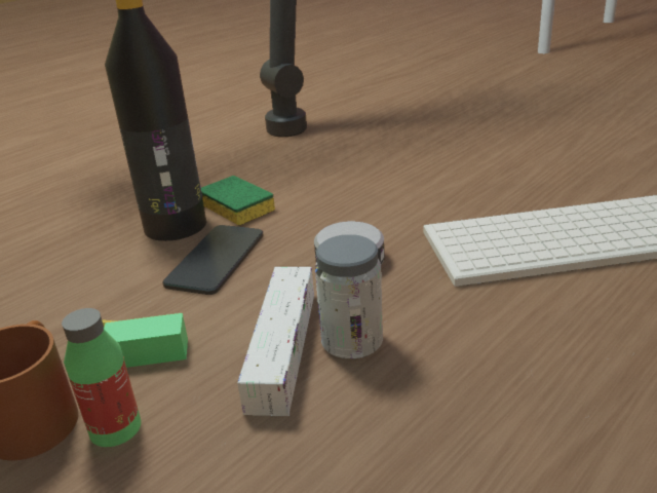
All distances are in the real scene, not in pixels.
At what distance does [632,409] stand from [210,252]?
0.511 metres

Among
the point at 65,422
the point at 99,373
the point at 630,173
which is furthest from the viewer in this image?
the point at 630,173

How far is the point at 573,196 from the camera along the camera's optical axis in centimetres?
92.0

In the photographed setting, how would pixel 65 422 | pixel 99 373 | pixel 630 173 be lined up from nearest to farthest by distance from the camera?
pixel 99 373 → pixel 65 422 → pixel 630 173

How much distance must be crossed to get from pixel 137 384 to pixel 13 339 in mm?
119

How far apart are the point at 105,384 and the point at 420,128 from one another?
0.812m

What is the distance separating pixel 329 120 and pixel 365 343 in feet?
2.344

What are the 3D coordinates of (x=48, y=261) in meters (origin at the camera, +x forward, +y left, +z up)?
(0.858, 0.367, -0.020)

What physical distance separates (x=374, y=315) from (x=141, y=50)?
422 millimetres

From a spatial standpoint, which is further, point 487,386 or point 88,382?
point 487,386

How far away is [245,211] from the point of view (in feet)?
2.972

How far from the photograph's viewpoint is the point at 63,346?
2.285 ft

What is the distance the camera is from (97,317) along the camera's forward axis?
0.527 m

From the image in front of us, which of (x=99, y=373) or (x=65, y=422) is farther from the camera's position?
(x=65, y=422)

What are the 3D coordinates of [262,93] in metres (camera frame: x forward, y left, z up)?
(1.444, 0.146, 0.337)

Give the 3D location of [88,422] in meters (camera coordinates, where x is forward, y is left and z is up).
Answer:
(0.557, 0.204, -0.150)

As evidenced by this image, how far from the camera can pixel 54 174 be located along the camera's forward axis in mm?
1118

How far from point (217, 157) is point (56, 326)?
0.485 metres

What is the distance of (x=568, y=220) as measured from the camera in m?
0.828

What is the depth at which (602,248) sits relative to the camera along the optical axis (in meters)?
0.765

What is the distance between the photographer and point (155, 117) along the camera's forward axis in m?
0.801

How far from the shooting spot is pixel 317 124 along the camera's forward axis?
124.7 cm
